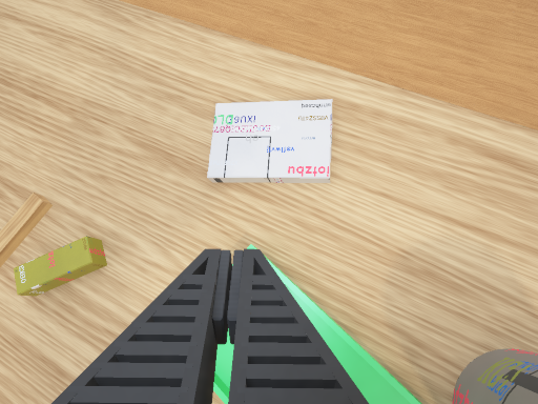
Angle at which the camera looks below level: 71°
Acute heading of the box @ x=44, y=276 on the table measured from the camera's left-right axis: 21°
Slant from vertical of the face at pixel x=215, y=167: 90°
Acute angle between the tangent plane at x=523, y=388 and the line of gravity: 0°
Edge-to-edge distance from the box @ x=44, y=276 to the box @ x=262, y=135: 4.1 inches
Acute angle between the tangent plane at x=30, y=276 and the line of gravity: 90°
